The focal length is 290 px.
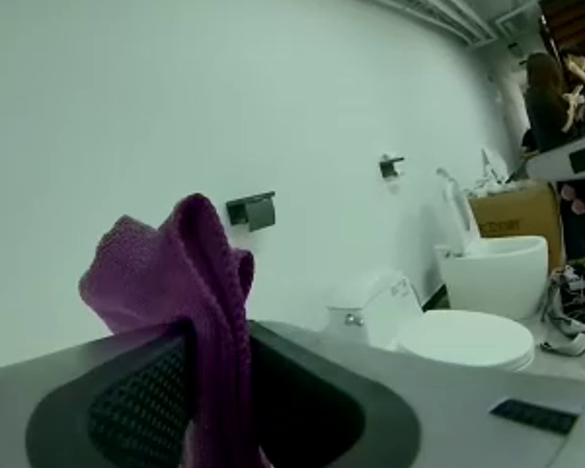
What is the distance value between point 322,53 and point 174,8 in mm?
955

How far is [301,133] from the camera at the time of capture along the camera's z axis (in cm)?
145.7

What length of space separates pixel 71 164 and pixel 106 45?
0.507 metres

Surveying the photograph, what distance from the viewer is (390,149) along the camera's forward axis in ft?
6.604

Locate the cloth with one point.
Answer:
(205, 346)

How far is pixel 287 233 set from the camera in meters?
1.362

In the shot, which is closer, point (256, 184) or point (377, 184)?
point (256, 184)

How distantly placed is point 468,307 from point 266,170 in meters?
1.646

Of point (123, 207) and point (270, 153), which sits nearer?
point (123, 207)

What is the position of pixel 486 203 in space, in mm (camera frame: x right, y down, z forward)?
(1556, -190, 2289)

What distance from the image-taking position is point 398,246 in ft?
6.488

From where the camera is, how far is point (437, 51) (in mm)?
3060

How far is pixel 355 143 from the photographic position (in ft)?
5.737

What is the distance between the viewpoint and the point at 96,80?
0.807m

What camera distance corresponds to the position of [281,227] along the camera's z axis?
134.1cm

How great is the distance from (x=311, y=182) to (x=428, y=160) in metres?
1.414

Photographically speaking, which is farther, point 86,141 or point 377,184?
point 377,184

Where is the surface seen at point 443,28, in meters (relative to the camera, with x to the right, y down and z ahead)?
(2.269, -2.694, 3.487)
